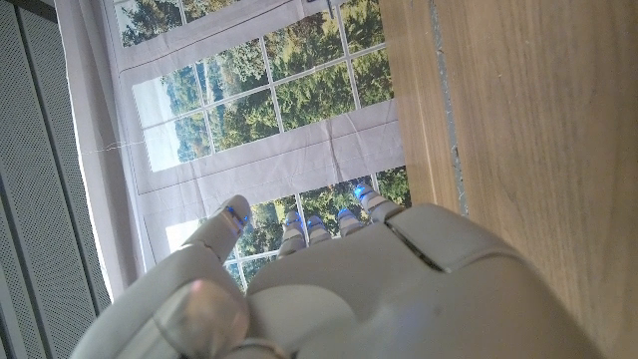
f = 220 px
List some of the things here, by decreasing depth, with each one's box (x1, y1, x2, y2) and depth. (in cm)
- gray perforated panel: [20, 10, 111, 312], 113.0 cm
- window print curtain: [59, 0, 410, 297], 60.8 cm

